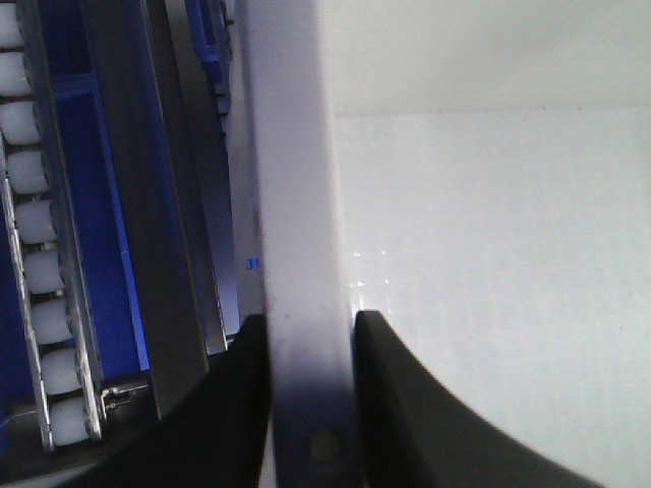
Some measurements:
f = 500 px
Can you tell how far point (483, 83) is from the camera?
About 29.5 cm from the camera.

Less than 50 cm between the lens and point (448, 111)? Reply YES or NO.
YES

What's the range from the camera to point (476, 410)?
Approximately 29.9 cm.

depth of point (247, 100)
Maybe 9.6 cm.

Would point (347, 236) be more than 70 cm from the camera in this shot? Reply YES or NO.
NO

